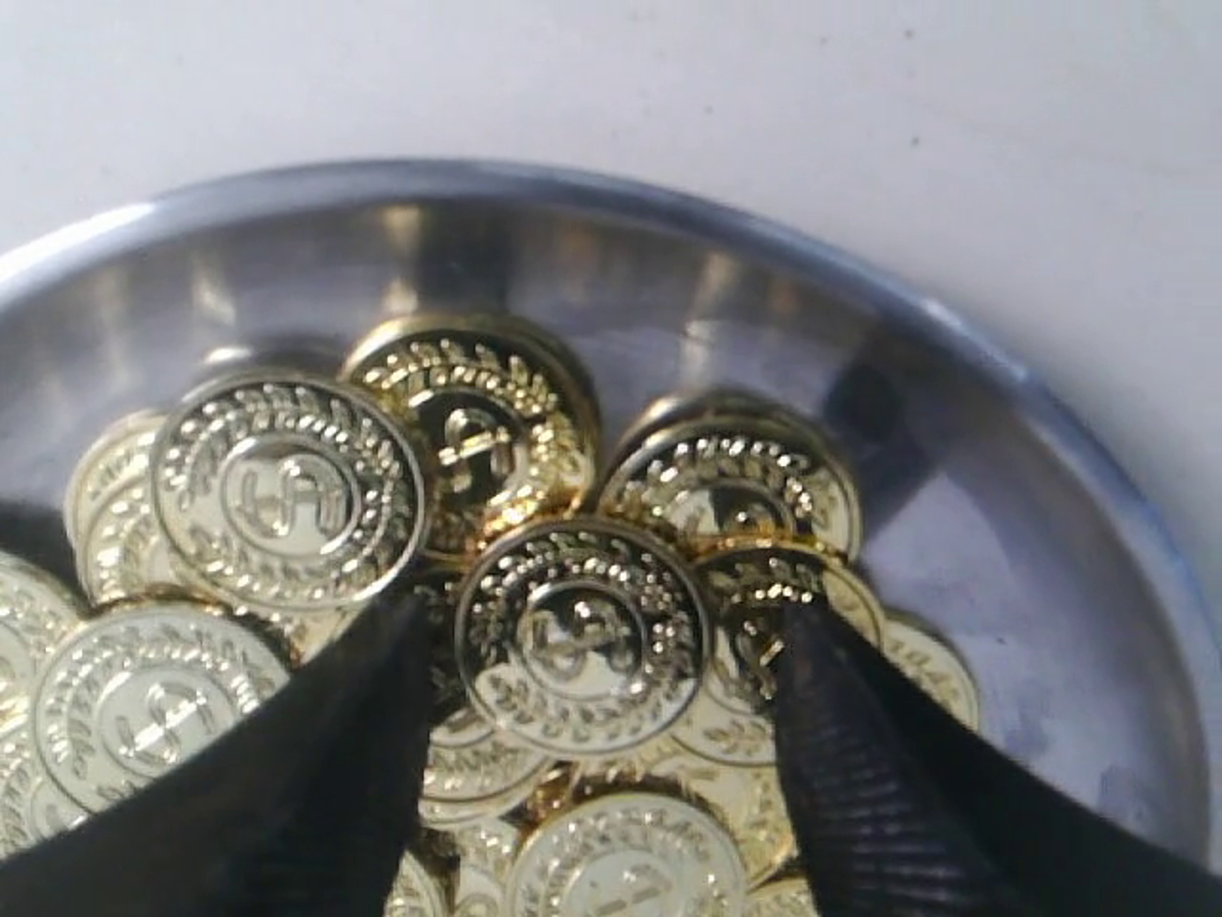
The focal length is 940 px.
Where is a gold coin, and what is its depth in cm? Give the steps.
Location: (506, 421)
Edge pixels: (430, 316), (530, 516)
Size in the image = sqrt((530 - 430)^2 + (516 - 316)^2) = 224 px
True size ≈ 2.8 cm
Depth = focal length * true size / size in the image = 940 * 2.8 / 224 = 11.8 cm
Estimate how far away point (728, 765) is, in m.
0.129
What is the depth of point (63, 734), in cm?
12.7
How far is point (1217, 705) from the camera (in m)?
0.118
